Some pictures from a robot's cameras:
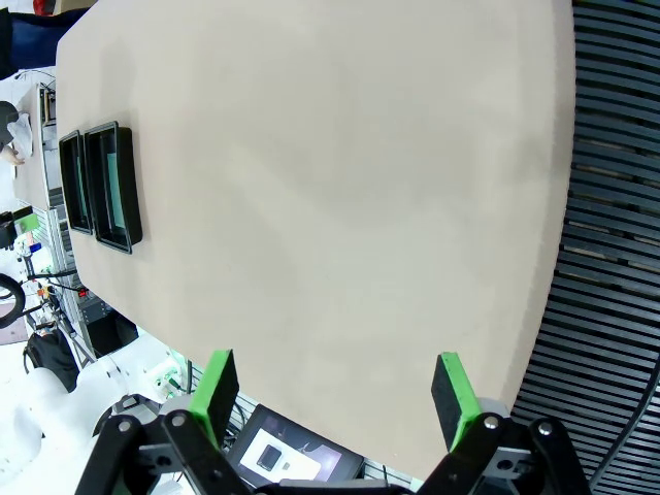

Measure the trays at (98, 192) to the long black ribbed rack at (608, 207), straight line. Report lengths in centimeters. about 65.2 centimetres
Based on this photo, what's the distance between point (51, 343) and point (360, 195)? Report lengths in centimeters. about 195.1 centimetres
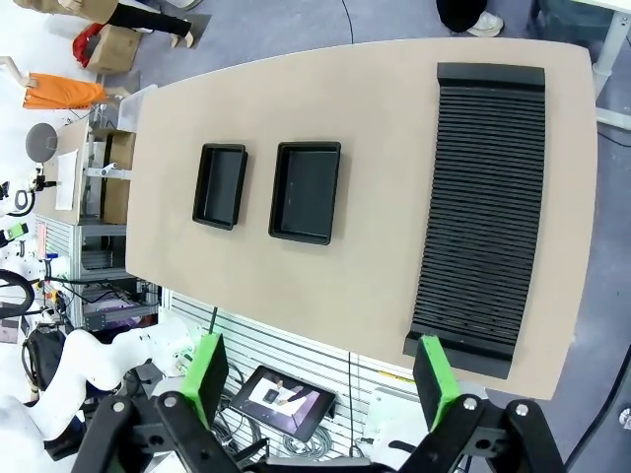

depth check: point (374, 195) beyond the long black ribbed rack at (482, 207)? yes
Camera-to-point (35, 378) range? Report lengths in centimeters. about 155.9 centimetres
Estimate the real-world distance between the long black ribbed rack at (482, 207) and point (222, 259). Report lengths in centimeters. about 57.8 centimetres
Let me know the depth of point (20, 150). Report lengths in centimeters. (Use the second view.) about 234.2 centimetres
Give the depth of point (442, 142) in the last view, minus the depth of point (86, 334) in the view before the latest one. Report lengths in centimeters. -112.1 centimetres
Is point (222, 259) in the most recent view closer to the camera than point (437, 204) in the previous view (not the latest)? no
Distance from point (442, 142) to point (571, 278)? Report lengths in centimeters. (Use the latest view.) about 30.4 centimetres
